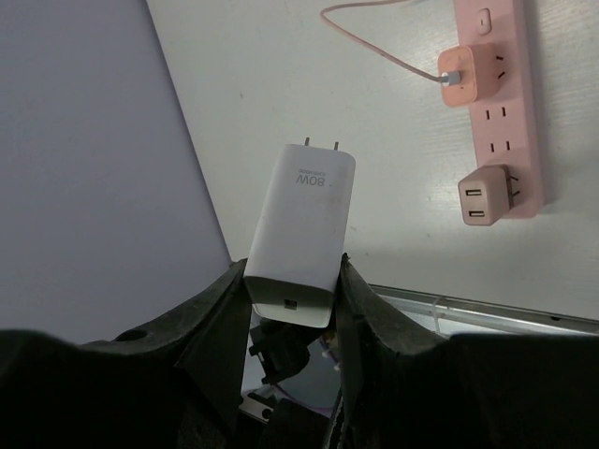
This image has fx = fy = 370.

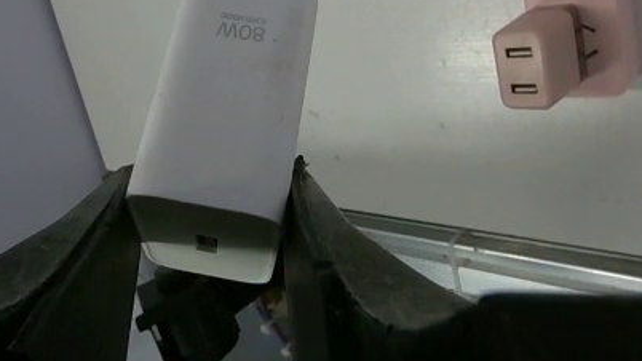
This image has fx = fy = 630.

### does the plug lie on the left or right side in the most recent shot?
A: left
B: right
B

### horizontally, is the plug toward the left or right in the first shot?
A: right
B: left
A

